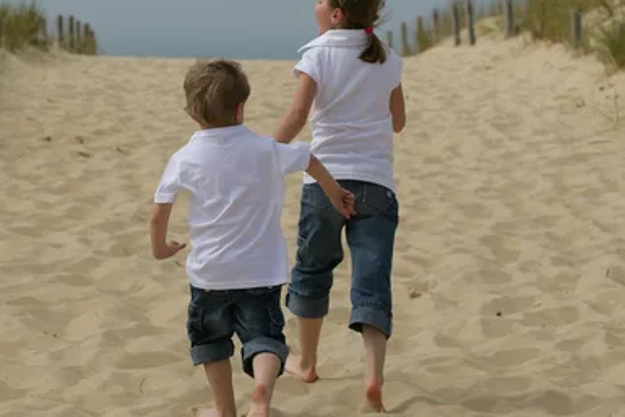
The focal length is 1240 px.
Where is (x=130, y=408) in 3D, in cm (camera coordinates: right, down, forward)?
(-63, 69, 427)

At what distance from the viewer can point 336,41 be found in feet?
13.2

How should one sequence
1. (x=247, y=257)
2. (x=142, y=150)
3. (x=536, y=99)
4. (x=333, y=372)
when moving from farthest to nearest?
1. (x=536, y=99)
2. (x=142, y=150)
3. (x=333, y=372)
4. (x=247, y=257)

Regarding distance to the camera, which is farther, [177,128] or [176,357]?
[177,128]

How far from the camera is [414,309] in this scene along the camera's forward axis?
5779mm

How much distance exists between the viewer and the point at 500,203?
7.87m

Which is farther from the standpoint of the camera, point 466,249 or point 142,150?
point 142,150

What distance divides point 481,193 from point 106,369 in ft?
12.9

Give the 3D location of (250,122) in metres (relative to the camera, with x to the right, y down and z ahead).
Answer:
(-0.53, -0.74, 10.72)

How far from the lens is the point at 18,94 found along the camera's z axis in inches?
488

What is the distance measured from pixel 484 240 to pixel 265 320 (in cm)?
344

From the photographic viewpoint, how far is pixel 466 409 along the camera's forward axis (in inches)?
168

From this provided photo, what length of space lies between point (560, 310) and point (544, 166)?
11.1 feet

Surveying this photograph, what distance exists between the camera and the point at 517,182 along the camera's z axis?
8.49 m

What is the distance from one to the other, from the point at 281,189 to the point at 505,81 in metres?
10.2

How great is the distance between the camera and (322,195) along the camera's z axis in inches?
159

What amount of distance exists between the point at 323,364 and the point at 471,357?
1.94ft

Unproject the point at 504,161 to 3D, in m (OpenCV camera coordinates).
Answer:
(1.40, -0.35, 9.17)

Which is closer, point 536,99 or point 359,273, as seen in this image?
point 359,273

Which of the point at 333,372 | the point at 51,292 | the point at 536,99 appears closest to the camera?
the point at 333,372

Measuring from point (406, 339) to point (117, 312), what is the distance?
1289 mm

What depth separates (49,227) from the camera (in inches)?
283

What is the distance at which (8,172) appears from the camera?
8626mm
